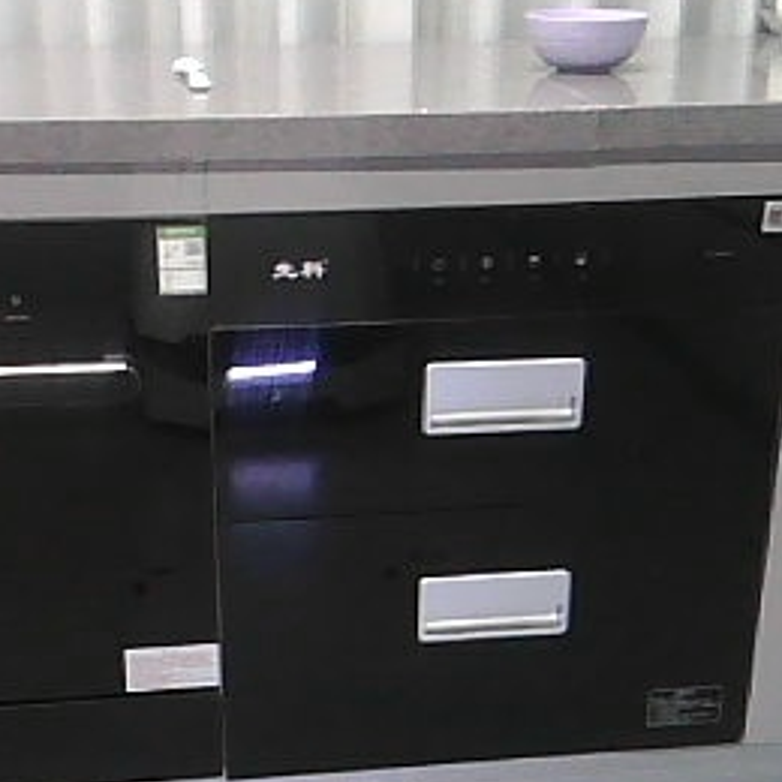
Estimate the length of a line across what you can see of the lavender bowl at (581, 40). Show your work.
True size ≈ 11.2 cm
Edge pixels: (533, 40), (642, 40)
Size in the image = 642 - 533 = 109 px
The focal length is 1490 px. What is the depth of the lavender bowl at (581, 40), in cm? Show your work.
Distance = focal length * true size / size in the image = 1490 * 11.2 / 109 = 153.1 cm
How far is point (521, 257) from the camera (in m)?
1.421
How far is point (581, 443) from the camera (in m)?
1.510
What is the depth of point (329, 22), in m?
1.946
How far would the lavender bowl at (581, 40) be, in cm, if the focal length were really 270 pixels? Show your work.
Distance = focal length * true size / size in the image = 270 * 11.2 / 109 = 27.7 cm
